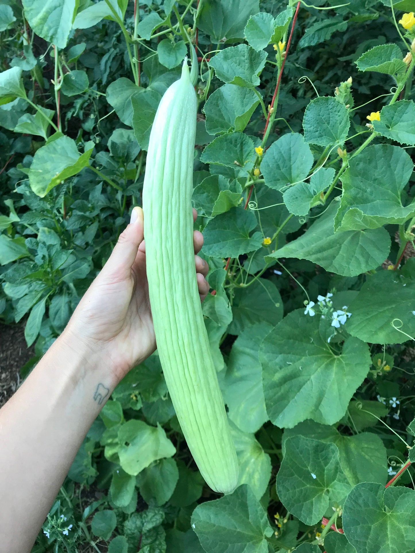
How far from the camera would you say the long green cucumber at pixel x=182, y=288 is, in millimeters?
462 mm
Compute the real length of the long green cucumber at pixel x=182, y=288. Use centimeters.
39 cm
